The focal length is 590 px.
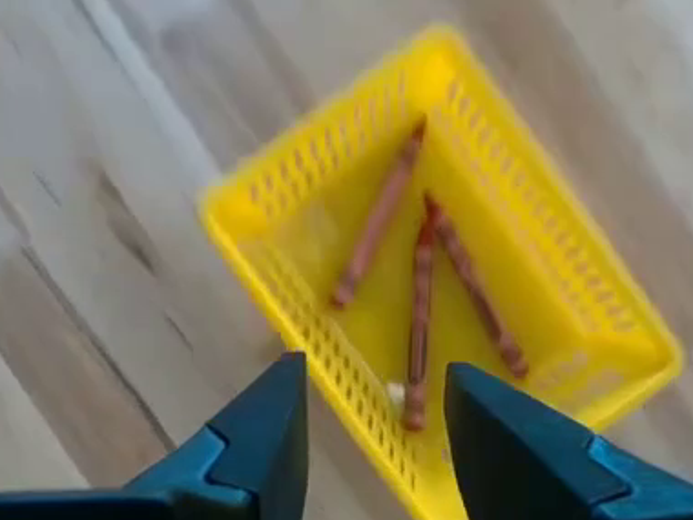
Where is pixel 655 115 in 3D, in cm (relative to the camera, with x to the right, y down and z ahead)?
(14.0, -6.5, 27.3)

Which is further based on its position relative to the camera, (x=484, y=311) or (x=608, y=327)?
(x=484, y=311)

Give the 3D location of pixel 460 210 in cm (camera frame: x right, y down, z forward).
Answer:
(5.1, -2.2, 26.8)

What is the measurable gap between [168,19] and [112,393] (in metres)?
0.17

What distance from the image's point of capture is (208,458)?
0.218ft

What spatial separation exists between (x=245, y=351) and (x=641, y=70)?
22.1 cm

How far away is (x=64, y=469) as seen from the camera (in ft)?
0.87

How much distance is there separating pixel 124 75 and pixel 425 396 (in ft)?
0.66

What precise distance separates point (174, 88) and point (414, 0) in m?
0.12

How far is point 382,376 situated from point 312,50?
151 mm

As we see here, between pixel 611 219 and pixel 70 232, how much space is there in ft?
0.81

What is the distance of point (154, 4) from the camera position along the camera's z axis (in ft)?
0.89

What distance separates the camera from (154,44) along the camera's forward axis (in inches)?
10.71

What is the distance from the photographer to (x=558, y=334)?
10.38 inches

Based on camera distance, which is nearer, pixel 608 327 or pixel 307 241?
pixel 608 327

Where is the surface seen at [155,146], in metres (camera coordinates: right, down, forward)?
(-0.087, -0.051, 0.271)

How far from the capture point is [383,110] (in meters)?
0.24

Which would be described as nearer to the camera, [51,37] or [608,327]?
[608,327]

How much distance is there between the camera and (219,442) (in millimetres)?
71

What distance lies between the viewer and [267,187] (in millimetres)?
232

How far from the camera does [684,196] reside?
272 mm
